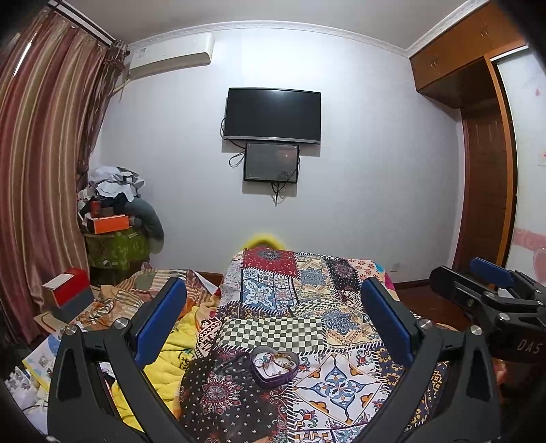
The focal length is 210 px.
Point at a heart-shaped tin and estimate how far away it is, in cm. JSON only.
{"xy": [275, 366], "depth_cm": 33.6}
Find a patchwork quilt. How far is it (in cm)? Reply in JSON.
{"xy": [307, 307], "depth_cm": 65.1}
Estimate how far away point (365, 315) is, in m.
0.604
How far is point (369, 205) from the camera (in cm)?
163.3
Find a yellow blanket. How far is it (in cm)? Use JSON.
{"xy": [170, 348], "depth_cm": 40.8}
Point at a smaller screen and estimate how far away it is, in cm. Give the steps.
Position in the image: (271, 163)
Endpoints: (244, 161), (297, 164)
Size in pixels = √((297 − 244)² + (164 − 161)²) = 53 px
True size ≈ 38.7 cm
Distance = focal length × true size / size in pixels = 210 × 38.7 / 53 = 153.3 cm
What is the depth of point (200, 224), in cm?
161.6
